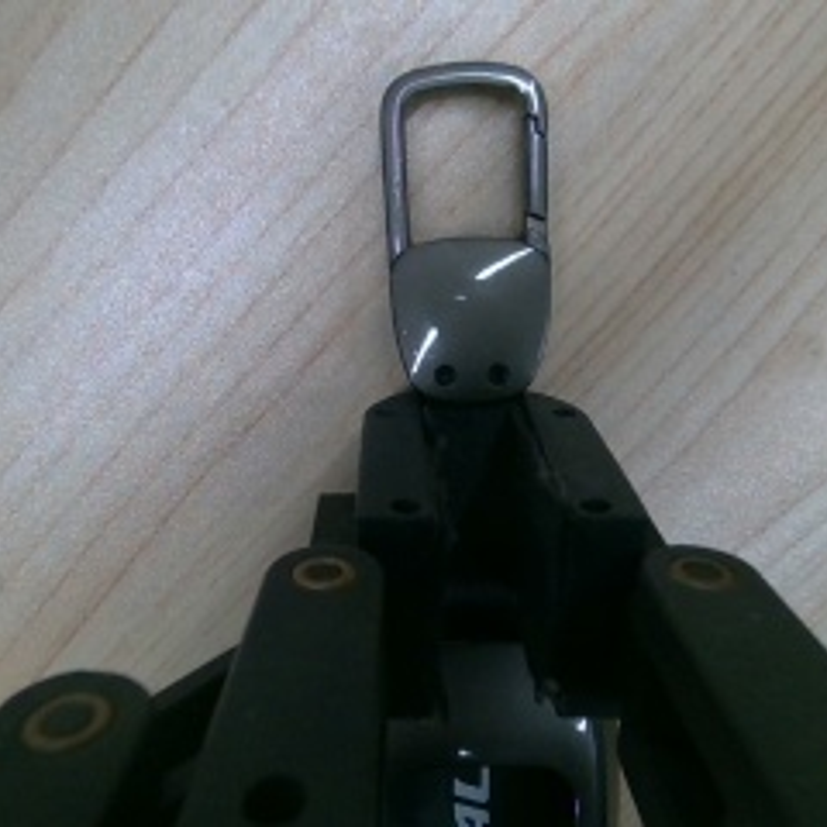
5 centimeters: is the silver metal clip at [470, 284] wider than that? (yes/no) no
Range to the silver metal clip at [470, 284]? 8.2 centimeters
